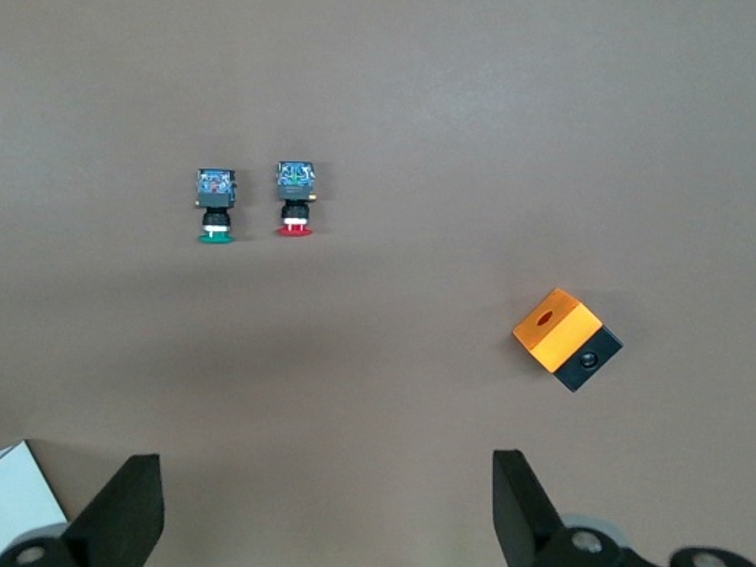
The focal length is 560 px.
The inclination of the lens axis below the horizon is 78°.
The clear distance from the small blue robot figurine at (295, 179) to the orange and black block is 9.7 inches.
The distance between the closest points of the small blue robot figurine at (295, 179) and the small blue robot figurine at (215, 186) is 1.9 inches.
